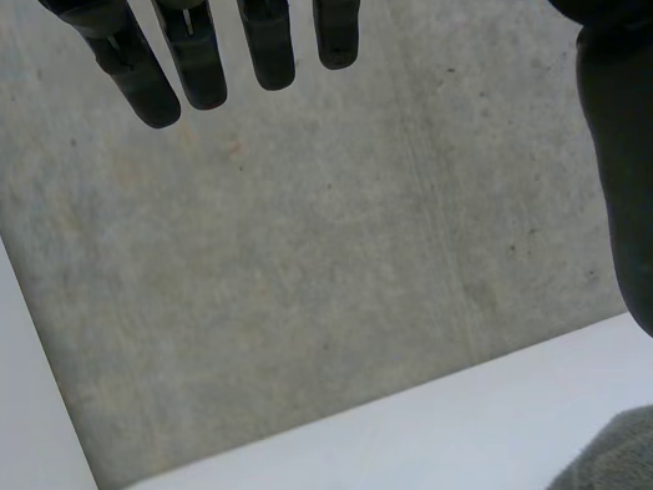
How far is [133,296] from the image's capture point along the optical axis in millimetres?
679

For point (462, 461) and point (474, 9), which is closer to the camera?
point (462, 461)

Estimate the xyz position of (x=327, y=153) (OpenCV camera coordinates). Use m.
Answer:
(0.001, -0.126, 0.681)

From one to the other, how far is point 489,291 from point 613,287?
0.202 metres

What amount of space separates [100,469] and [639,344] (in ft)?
2.482

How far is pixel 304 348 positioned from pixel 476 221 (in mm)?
310

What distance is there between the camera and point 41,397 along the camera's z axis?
0.629 metres

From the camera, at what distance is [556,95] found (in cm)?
70.0

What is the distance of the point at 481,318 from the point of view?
0.719 metres

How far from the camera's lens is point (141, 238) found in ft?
2.208

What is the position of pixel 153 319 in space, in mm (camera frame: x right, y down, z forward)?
(-237, 103, 683)

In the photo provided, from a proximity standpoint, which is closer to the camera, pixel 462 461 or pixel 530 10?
pixel 462 461

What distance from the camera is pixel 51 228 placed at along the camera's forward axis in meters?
0.665

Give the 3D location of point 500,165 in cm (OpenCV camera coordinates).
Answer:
(25.4, -11.6, 70.2)

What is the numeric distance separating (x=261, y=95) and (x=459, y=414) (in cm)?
49.0

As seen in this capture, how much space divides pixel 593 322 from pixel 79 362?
75.4cm

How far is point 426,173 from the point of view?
694 mm

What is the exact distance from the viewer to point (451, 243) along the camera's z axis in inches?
27.80

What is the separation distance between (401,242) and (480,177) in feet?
0.489

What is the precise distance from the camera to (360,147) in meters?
0.684
